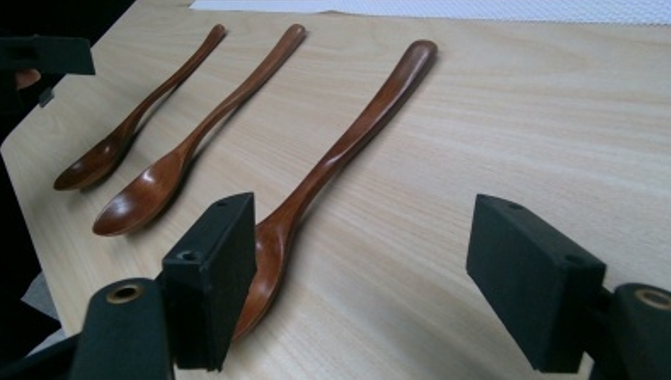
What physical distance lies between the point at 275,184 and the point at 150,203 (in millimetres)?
82

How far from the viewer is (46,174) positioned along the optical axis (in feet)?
1.130

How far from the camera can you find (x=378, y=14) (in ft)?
0.741

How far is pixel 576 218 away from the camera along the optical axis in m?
0.118

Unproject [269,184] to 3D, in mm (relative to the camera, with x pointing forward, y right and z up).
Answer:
(193, -34, 3)

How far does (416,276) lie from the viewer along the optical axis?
0.133 meters

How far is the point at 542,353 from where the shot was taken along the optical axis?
0.226ft

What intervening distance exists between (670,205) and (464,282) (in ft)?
0.203

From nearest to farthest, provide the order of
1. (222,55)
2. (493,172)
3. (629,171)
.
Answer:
(629,171), (493,172), (222,55)

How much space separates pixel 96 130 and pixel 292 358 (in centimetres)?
31.7

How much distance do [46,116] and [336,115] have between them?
16.98 inches

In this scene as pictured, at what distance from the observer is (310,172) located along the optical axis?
0.550 ft

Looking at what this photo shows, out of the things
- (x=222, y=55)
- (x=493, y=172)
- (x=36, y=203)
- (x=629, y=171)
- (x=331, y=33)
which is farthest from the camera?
(x=36, y=203)

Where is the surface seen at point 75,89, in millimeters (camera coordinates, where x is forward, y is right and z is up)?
(441, -317, 123)

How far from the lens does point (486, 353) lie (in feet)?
0.364

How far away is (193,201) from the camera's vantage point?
216 millimetres

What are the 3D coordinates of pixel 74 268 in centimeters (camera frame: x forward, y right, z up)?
(23.9, -17.3, -5.2)

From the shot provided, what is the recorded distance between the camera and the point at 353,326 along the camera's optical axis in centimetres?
13.4

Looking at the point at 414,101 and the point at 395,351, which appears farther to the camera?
the point at 414,101

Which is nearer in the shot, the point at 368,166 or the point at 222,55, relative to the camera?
the point at 368,166

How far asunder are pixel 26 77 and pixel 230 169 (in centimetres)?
17.0

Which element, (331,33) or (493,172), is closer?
(493,172)

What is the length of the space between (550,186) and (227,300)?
0.111 m
